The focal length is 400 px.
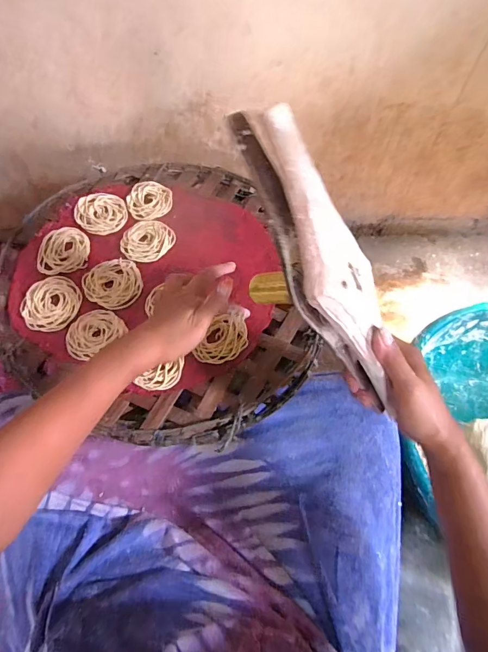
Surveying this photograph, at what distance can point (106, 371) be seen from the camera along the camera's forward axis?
369 millimetres

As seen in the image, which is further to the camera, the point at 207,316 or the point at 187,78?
the point at 187,78

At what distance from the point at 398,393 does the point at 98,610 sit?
38.3cm

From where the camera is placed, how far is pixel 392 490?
518 mm

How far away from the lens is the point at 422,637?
20.43 inches

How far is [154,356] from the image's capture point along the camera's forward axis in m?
0.390

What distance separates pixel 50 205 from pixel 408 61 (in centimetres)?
58.9

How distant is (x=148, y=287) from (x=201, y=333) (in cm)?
15.5

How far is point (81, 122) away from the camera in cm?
66.5

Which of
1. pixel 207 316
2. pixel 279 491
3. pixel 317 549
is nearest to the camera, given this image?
pixel 207 316

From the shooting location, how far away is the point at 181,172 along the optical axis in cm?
63.0

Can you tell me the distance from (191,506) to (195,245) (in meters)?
0.349

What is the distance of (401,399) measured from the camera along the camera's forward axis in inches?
14.10

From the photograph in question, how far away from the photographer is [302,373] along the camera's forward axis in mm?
494

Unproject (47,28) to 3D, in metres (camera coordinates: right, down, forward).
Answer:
(-0.271, -0.409, 0.554)

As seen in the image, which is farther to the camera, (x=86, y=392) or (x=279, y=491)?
(x=279, y=491)

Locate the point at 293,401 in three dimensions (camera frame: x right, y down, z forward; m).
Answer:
(0.069, 0.105, 0.558)

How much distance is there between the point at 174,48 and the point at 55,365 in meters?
0.478

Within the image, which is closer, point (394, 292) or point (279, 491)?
point (279, 491)

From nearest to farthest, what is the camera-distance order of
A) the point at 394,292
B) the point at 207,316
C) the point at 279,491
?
the point at 207,316 < the point at 279,491 < the point at 394,292

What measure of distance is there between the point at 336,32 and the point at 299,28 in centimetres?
5.6

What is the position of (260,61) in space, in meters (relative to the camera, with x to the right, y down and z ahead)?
(0.025, -0.399, 0.607)

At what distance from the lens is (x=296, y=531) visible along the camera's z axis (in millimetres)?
479
